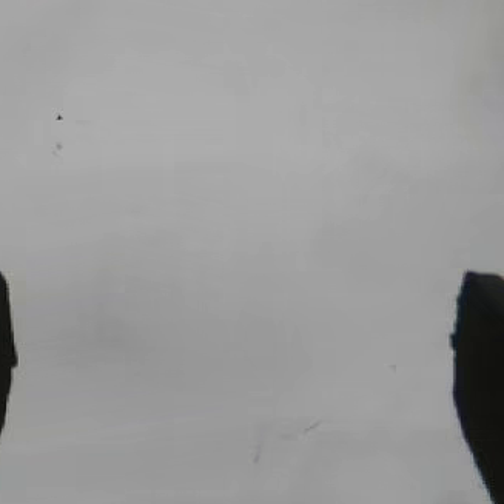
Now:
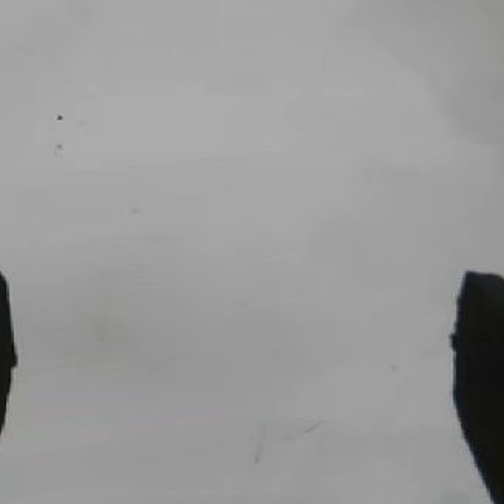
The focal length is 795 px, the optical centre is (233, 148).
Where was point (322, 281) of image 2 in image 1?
[322, 281]
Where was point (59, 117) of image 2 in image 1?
[58, 118]
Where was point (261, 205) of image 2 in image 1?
[260, 205]
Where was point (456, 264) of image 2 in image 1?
[458, 265]
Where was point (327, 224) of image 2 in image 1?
[326, 224]
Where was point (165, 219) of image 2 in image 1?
[164, 219]
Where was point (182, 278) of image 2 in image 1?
[181, 278]
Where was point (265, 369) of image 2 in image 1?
[265, 369]
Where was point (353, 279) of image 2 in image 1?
[353, 279]
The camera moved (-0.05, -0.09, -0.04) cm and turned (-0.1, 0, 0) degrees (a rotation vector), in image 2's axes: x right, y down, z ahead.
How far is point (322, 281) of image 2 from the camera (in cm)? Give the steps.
Match in image 1: (322, 281)
Lens distortion: small
With the camera's turn undone = (322, 281) rotated by (0.1, 0, 0) degrees = (322, 280)
Parallax in y = 280 - 281 = -1 px, too small to triangulate
Estimated depth: about 36.6 cm
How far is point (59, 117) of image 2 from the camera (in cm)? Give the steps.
Match in image 1: (58, 118)
Lens distortion: small
With the camera's turn undone = (58, 118) rotated by (0.1, 0, 0) degrees = (58, 117)
Parallax in x = 58 - 59 = -1 px, too small to triangulate
Estimated depth: about 42.5 cm
